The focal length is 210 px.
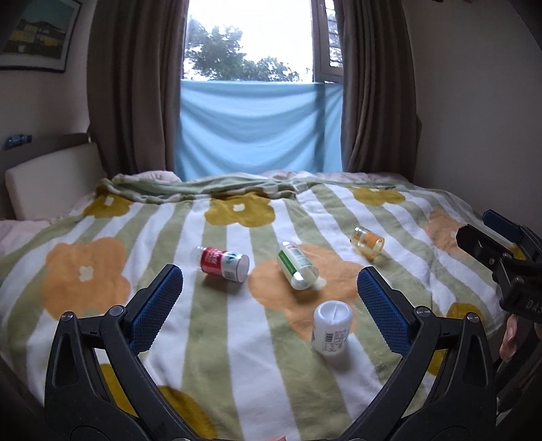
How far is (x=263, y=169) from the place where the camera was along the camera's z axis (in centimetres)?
130.4

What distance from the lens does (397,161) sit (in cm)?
121.8

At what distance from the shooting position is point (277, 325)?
12.53 inches

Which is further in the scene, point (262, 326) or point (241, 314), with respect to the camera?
point (241, 314)

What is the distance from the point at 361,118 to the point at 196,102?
982 millimetres

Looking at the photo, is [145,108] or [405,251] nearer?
[405,251]

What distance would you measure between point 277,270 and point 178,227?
336 mm

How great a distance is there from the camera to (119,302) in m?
0.321

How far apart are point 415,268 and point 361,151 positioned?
0.932 m

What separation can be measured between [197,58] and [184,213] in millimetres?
999

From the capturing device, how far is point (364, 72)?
3.228ft

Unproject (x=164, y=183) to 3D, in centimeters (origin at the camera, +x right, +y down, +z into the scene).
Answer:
(-44.6, -10.7, 79.6)

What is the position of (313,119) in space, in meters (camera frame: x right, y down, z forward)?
(0.276, -0.583, 1.253)

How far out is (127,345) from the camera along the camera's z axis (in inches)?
1.80

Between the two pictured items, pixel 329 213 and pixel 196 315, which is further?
pixel 329 213

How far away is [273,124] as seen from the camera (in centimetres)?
121.8

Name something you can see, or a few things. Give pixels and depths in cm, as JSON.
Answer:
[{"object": "green-labelled cup", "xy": [297, 268], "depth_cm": 39.0}, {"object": "red-labelled cup", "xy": [222, 264], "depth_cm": 40.5}, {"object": "small yellow cup", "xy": [368, 242], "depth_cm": 47.8}, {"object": "white cup", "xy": [332, 327], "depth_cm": 24.6}]

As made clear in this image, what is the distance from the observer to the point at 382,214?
0.655 metres
